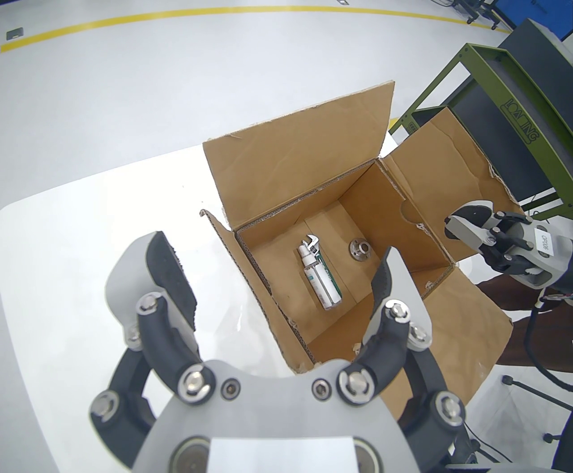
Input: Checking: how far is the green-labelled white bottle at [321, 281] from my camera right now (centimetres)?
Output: The camera is 42.5 centimetres from the green-labelled white bottle at [321, 281].
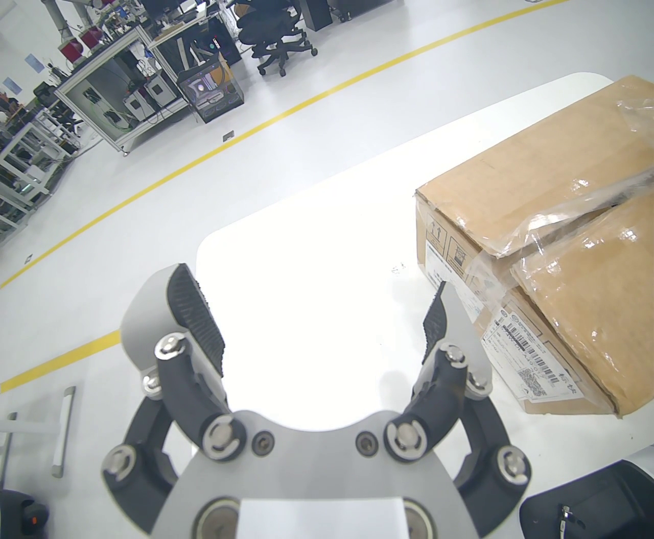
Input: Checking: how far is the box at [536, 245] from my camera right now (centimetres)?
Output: The camera is 19.6 centimetres from the box at [536, 245].
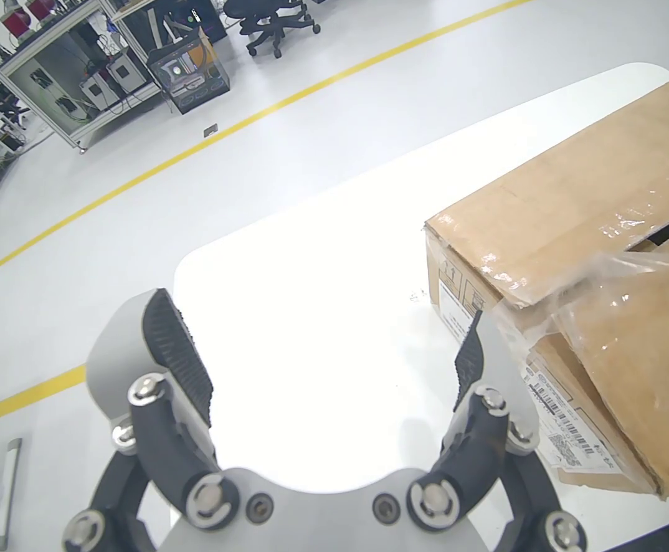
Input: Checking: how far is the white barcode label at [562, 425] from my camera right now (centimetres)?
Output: The camera is 22.0 centimetres from the white barcode label at [562, 425].
